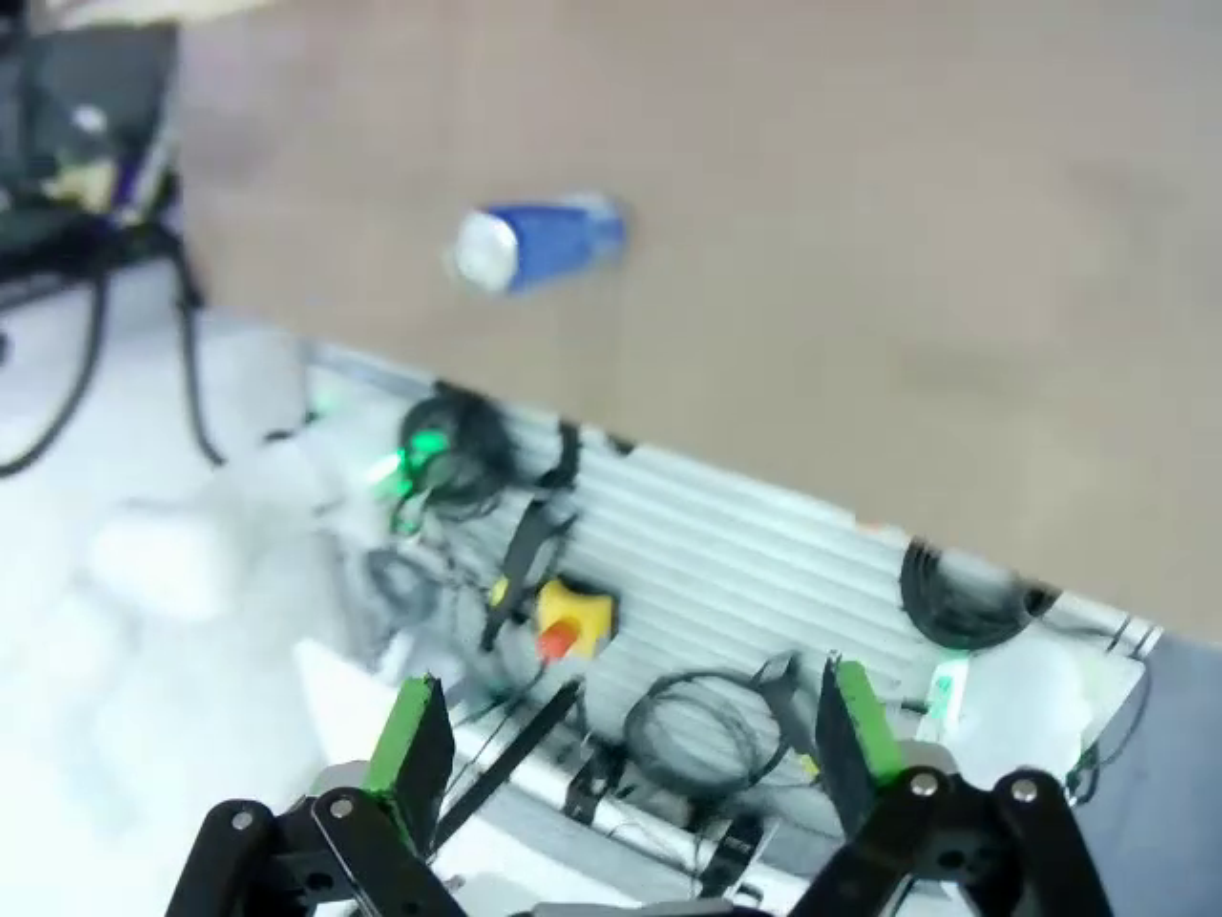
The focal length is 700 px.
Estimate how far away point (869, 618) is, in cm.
63.1
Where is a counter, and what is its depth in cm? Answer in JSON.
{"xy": [860, 249], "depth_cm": 39.6}
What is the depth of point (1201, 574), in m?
0.36
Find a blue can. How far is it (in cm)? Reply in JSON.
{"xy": [533, 243], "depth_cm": 36.4}
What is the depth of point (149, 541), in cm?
54.4
